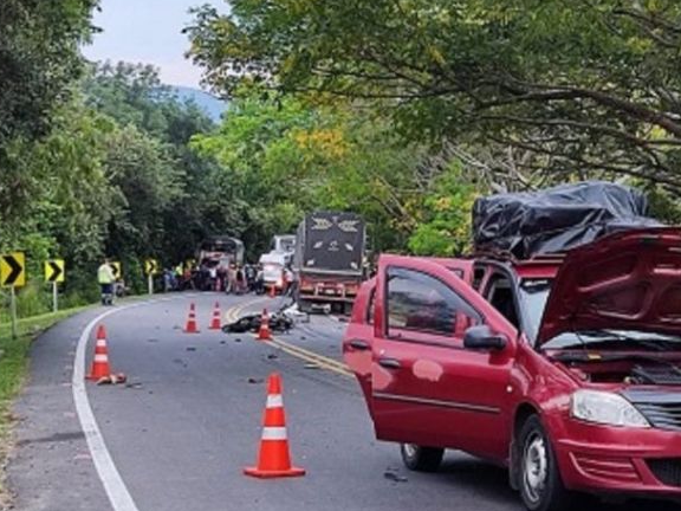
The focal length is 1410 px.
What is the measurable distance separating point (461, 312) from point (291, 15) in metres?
10.9

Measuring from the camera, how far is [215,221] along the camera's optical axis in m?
80.5

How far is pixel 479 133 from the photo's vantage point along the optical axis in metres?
25.3

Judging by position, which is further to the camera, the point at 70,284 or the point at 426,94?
the point at 70,284

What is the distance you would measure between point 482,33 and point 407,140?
3.33 metres

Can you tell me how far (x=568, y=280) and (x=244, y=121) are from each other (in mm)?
41680

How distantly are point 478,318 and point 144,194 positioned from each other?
6276cm

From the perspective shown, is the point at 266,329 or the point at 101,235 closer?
the point at 266,329

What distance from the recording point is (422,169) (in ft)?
146

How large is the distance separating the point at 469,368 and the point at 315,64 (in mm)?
12083

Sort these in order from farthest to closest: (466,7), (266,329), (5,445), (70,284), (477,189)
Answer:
(70,284) → (477,189) → (266,329) → (466,7) → (5,445)

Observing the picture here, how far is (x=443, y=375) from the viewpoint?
33.3 feet

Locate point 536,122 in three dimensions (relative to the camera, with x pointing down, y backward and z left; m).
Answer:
(-2.23, -23.46, -3.27)

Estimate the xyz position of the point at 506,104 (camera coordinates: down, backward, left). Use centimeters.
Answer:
(-245, -2284, -270)

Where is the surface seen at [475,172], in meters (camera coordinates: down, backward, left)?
(-2.39, -40.22, -3.88)

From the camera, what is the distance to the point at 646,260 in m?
9.23

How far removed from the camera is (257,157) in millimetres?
48990

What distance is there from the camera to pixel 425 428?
10.4 metres

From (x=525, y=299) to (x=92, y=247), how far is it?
5624 centimetres

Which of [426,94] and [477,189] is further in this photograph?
[477,189]

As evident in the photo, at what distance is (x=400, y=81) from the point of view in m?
23.0

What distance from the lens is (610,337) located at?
9.59m

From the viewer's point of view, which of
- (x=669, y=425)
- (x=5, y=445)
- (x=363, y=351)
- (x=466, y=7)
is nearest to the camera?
(x=669, y=425)
